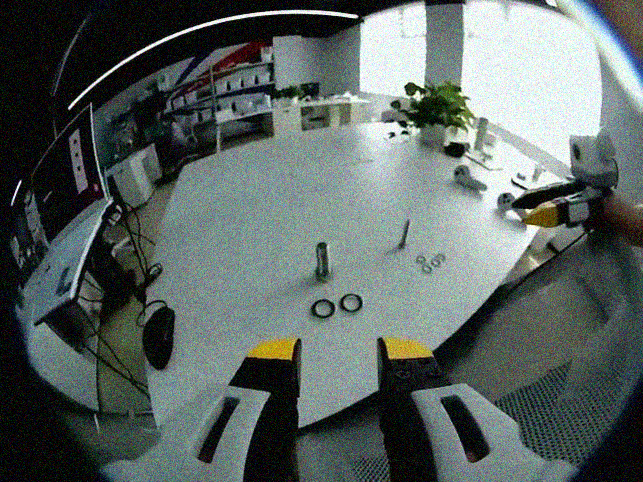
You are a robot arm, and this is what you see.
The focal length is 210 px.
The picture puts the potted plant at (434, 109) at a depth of 74 centimetres.
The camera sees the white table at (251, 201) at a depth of 53 centimetres.
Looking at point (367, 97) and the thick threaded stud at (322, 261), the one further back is point (367, 97).
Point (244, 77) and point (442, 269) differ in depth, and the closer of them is point (442, 269).
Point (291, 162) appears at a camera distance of 71 centimetres.
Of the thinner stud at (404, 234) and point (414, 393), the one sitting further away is the thinner stud at (404, 234).
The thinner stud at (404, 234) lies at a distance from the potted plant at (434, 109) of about 77 centimetres.
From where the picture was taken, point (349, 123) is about 297 centimetres away.
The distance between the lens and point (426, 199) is 52 centimetres.
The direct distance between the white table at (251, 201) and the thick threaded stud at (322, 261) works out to 33 centimetres.
